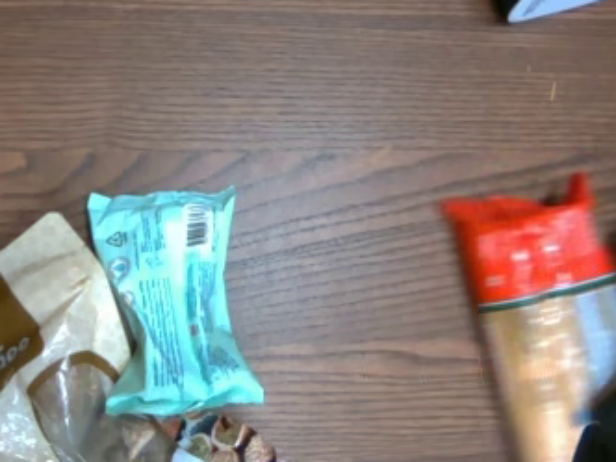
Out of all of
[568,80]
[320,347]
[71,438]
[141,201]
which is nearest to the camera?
[71,438]

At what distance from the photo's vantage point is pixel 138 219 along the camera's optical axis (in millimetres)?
334

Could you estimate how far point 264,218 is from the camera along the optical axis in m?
0.370

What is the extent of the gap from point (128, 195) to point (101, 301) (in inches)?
2.68

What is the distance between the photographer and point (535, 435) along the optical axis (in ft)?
1.265

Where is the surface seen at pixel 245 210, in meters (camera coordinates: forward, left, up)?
(0.367, 0.039, 0.012)

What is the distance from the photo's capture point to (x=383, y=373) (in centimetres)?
38.0

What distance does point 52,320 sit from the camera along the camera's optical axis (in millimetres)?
302

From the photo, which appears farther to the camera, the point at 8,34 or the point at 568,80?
the point at 568,80

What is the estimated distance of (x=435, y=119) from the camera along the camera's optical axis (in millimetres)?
406

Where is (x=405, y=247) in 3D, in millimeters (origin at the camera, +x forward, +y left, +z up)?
(392, -61, -11)

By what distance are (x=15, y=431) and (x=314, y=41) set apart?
288mm

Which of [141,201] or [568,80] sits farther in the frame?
[568,80]

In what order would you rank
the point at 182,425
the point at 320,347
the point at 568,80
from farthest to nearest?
the point at 568,80 > the point at 320,347 > the point at 182,425

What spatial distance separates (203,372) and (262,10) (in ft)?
0.743

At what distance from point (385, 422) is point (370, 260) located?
10.0 cm

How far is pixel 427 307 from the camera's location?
1.285 feet

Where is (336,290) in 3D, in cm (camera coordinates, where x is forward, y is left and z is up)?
(37.8, -1.7, -3.7)

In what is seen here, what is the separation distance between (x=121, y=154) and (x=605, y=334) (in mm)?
319

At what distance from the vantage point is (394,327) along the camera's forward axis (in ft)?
1.263

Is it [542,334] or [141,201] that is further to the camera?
[542,334]

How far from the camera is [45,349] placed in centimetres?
29.5

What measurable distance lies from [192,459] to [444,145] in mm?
249
